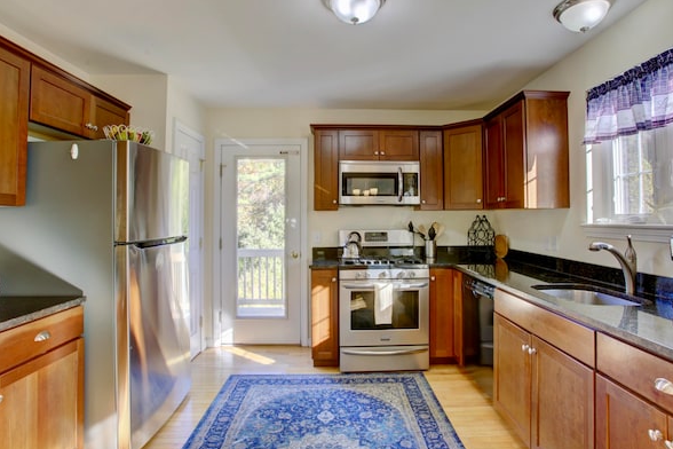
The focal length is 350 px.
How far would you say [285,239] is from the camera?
11.9 ft

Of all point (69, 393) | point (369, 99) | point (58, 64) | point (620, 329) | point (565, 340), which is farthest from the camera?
point (369, 99)

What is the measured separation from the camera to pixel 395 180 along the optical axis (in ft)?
11.0

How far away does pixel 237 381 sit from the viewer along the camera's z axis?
2.84 m

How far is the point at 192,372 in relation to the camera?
304cm

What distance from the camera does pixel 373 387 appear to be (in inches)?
107

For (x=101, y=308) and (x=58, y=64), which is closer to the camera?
(x=101, y=308)

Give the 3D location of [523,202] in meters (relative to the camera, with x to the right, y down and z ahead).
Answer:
(1.35, -0.16, 2.46)

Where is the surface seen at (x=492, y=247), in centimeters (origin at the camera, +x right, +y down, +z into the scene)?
(164, 24, 359)

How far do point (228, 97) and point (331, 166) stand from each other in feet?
3.85

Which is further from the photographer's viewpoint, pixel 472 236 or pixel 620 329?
pixel 472 236

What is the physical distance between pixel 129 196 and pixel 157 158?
1.16ft

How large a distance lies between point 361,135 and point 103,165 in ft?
7.16

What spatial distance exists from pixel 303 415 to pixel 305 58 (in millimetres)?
2481

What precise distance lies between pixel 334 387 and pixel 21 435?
6.02 feet

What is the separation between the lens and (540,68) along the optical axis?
2648 millimetres

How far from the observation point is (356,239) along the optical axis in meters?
3.56

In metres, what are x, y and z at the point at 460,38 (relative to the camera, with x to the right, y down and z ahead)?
(0.80, -1.19, 2.21)

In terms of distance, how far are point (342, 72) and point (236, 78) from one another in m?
0.88

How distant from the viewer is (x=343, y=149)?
11.1ft

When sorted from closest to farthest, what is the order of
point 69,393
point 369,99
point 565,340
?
1. point 565,340
2. point 69,393
3. point 369,99

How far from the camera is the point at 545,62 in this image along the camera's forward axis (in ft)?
8.37

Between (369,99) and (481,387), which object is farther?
(369,99)
